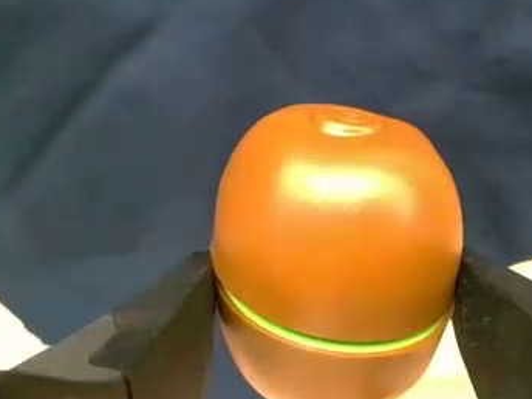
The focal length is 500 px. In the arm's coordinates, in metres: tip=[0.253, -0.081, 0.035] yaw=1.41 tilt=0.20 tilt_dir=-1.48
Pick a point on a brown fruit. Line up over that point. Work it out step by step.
Brown fruit: pixel (337, 254)
Where the gripper would land: (340, 270)
Offset right in the picture ≈ 0.001 m
Offset up in the picture ≈ 0.016 m
Picture right, in the arm's axes = (cos(yaw), sin(yaw)) = (cos(1.41), sin(1.41)) = (0.160, 0.987)
Picture up, in the arm's axes = (-sin(yaw), cos(yaw)) = (-0.987, 0.160)
Move = offset right × picture right + offset up × picture up = 0.001 × (0.160, 0.987) + 0.016 × (-0.987, 0.160) = (-0.016, 0.004) m
New position = tip + move = (0.253, -0.081) + (-0.016, 0.004) = (0.237, -0.077) m
Distance to move = √((-0.016)² + 0.004²) = 0.016 m
Lined up to begin with (within 0.02 m)? 0.016 < 0.02, so yes
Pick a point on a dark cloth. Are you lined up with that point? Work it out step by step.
Dark cloth: pixel (249, 45)
Where the gripper would land: (340, 270)
Offset right in the picture ≈ -0.030 m
Offset up in the picture ≈ 0.042 m
Picture right, in the arm's axes = (cos(yaw), sin(yaw)) = (cos(1.41), sin(1.41)) = (0.160, 0.987)
Picture up, in the arm's axes = (-sin(yaw), cos(yaw)) = (-0.987, 0.160)
Move = offset right × picture right + offset up × picture up = -0.030 × (0.160, 0.987) + 0.042 × (-0.987, 0.160) = (-0.046, -0.023) m
New position = tip + move = (0.253, -0.081) + (-0.046, -0.023) = (0.207, -0.104) m
Distance to move = √((-0.046)² + (-0.023)²) = 0.051 m
Lined up (within 0.02 m)? 0.051 ≥ 0.02, so no
